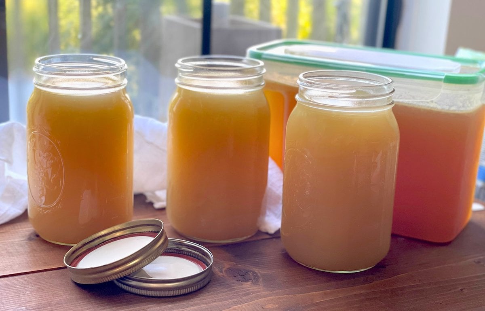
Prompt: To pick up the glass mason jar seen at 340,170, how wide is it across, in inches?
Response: 4

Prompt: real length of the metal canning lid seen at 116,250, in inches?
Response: 3

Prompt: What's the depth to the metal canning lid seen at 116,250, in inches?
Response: 28

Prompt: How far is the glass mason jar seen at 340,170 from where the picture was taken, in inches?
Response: 28

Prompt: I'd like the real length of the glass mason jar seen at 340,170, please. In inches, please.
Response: 7

